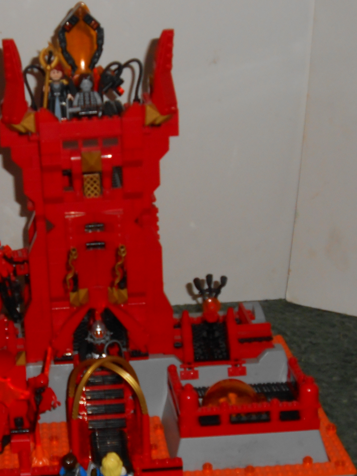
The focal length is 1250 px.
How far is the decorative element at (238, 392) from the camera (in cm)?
103.6
